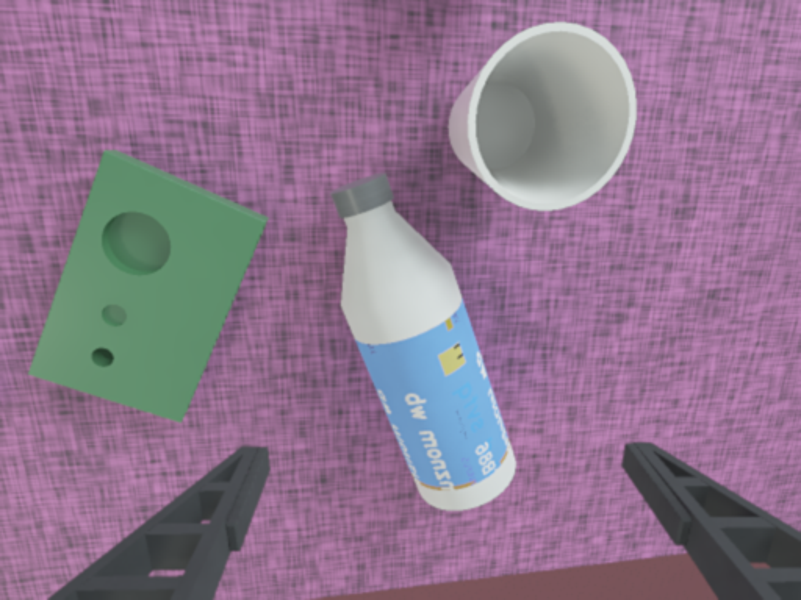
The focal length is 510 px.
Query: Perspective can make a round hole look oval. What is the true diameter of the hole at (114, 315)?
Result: 13 millimetres.
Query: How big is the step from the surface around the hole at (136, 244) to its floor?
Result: 9 millimetres.
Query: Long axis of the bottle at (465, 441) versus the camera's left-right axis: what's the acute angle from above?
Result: 70°.
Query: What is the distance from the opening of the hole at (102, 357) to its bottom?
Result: 11 millimetres.
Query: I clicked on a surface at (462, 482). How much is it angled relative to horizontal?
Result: 10°.
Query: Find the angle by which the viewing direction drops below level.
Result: 71°.
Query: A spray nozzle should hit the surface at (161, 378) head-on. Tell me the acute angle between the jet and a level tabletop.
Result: 90°.
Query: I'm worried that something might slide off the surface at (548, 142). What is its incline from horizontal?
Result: 81°.
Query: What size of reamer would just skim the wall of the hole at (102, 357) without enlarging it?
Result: 11 millimetres.
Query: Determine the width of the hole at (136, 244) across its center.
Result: 34 millimetres.
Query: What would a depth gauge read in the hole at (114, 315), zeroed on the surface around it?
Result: 3 millimetres.
